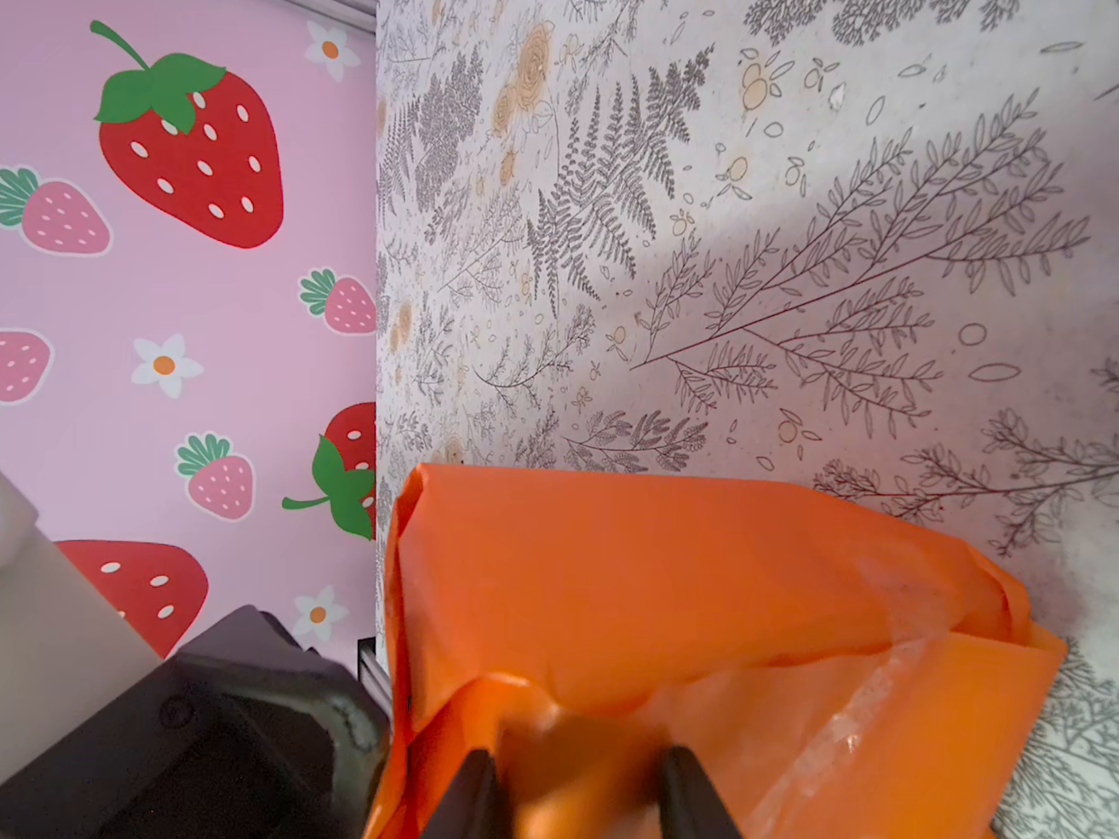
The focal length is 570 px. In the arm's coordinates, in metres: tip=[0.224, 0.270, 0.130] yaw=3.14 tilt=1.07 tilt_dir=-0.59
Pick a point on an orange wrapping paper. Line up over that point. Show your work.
Orange wrapping paper: pixel (854, 659)
Where the gripper would land: (584, 787)
Offset right in the picture ~ 0.019 m
Offset up in the picture ~ 0.018 m
Picture right, in the arm's axes = (cos(yaw), sin(yaw)) = (cos(3.14), sin(3.14)) = (-1.000, 0.002)
Picture up, in the arm's axes = (-sin(yaw), cos(yaw)) = (-0.002, -1.000)
Move = offset right * picture right + offset up * picture up = 0.019 * (-1.000, 0.002) + 0.018 * (-0.002, -1.000) = (-0.019, -0.018) m
New position = tip + move = (0.224, 0.270) + (-0.019, -0.018) = (0.205, 0.252) m
Length of the move = sqrt((-0.019)**2 + (-0.018)**2) = 0.026 m
Lined up before the move (within 0.02 m)? 0.026 >= 0.02, so no
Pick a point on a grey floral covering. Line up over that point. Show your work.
Grey floral covering: pixel (950, 241)
Where the gripper would land: (584, 787)
Offset right in the picture ~ 0.006 m
Offset up in the picture ~ 0.112 m
Picture right, in the arm's axes = (cos(yaw), sin(yaw)) = (cos(3.14), sin(3.14)) = (-1.000, 0.002)
Picture up, in the arm's axes = (-sin(yaw), cos(yaw)) = (-0.002, -1.000)
Move = offset right * picture right + offset up * picture up = 0.006 * (-1.000, 0.002) + 0.112 * (-0.002, -1.000) = (-0.006, -0.112) m
New position = tip + move = (0.224, 0.270) + (-0.006, -0.112) = (0.218, 0.158) m
Length of the move = sqrt((-0.006)**2 + (-0.112)**2) = 0.112 m
Lined up before the move (within 0.02 m)? 0.112 >= 0.02, so no
